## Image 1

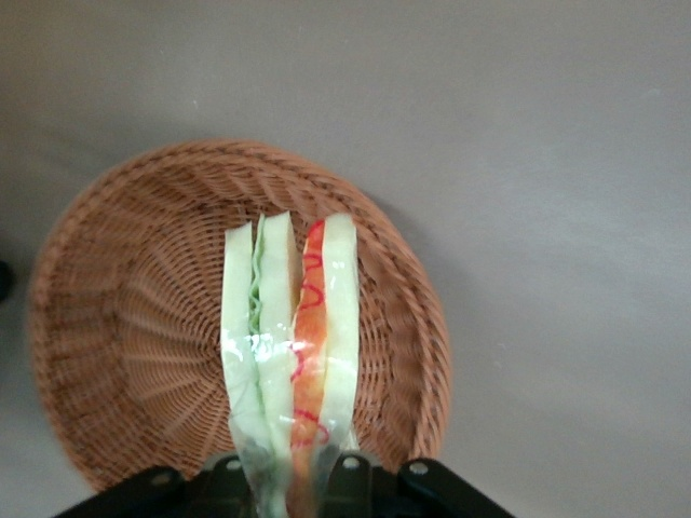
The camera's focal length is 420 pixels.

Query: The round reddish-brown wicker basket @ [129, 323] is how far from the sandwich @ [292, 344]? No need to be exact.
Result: around 25 cm
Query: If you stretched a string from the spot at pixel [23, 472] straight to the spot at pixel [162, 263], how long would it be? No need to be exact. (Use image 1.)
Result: around 26 cm
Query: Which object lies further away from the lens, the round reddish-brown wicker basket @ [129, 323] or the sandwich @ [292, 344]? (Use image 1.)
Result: the round reddish-brown wicker basket
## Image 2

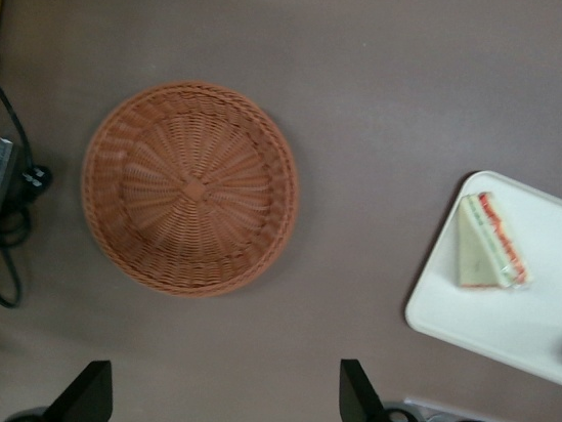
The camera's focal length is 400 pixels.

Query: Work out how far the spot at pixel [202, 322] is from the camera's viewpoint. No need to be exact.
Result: around 62 cm
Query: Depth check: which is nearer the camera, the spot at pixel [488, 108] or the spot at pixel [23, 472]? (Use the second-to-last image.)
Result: the spot at pixel [488, 108]
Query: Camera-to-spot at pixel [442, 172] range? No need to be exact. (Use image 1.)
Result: around 28 cm
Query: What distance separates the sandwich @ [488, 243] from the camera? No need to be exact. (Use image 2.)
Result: around 57 cm
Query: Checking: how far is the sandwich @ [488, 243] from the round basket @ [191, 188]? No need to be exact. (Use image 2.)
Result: around 43 cm
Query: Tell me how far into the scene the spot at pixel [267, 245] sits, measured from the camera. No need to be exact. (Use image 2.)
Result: around 55 cm
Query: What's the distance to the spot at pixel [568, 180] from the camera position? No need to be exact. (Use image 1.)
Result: around 26 cm
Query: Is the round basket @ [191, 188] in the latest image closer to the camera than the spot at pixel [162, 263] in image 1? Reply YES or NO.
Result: NO
